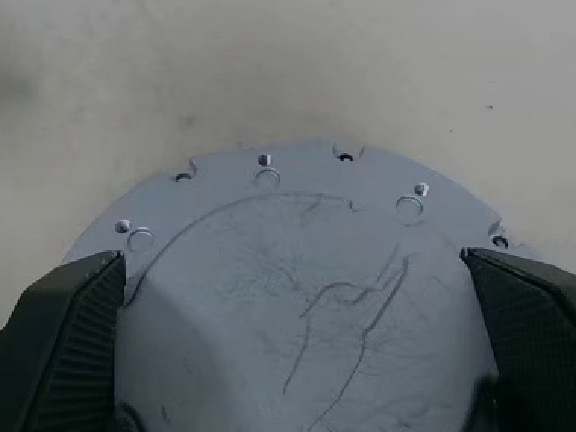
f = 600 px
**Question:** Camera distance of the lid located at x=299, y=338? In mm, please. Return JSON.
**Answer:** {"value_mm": 92}

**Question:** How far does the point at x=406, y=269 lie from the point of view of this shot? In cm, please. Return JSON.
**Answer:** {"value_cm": 9.9}

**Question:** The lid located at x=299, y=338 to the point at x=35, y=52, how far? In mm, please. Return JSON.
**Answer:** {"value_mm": 108}

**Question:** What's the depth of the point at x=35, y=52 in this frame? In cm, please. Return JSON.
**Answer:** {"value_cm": 14.9}

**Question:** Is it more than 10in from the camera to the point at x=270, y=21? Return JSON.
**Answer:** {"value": false}

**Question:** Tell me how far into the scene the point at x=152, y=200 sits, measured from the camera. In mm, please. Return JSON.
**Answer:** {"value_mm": 106}

